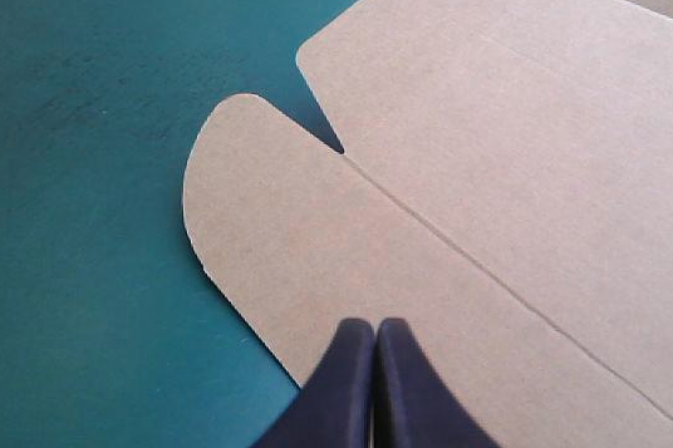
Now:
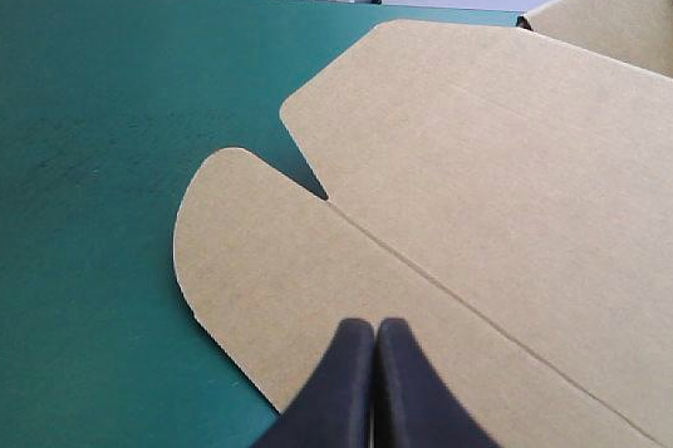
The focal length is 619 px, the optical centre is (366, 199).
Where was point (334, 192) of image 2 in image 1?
[351, 146]
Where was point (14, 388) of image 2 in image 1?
[19, 334]
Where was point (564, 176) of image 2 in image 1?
[596, 138]
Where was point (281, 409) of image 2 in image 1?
[291, 371]
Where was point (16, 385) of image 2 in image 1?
[22, 332]
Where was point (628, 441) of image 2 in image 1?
[649, 420]
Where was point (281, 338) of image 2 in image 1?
[292, 295]
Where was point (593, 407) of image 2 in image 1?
[614, 384]
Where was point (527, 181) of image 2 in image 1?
[557, 142]
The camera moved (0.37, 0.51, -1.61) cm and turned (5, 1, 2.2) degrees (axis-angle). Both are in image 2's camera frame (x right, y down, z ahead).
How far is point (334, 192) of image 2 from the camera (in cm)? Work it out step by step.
Same point in image 1: (351, 146)
Lens distortion: small
Without the rotation = (351, 146) rotated by (-5, -1, -2.2) degrees = (339, 201)
Shift in y = 201 - 192 = 9 px, too small to triangulate
Estimated depth ~ 38.1 cm
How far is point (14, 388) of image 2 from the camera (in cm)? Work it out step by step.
Same point in image 1: (19, 334)
Lens distortion: small
Without the rotation = (19, 334) rotated by (-5, -1, -2.2) degrees = (3, 408)
Shift in y = 408 - 388 = 20 px
Pixels from centre = 408 - 199 = 209 px
Depth = (focal length * move down - pixels from centre * move ahead) / shift = (619 * 0.51 - 209 * (-1.61)) / 20 = (315.69 - (-336.49)) / 20 = 652.18 / 20 = 32.6 cm
